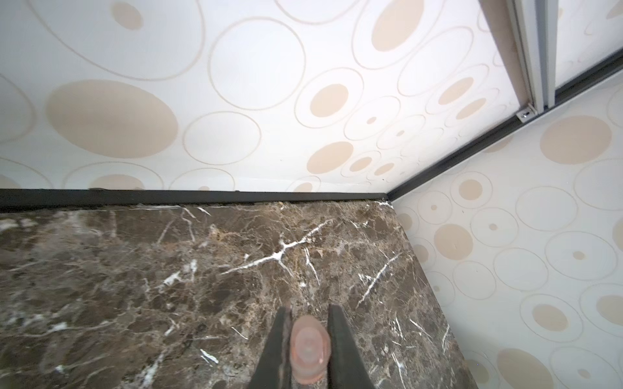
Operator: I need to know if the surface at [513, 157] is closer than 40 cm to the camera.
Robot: no
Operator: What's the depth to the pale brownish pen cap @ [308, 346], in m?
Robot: 0.070 m
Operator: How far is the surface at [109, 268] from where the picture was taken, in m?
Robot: 0.247 m
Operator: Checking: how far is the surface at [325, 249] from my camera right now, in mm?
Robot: 463 mm
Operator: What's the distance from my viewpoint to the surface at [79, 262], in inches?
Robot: 9.2 in
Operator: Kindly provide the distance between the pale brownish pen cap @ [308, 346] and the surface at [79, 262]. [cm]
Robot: 29.7 cm
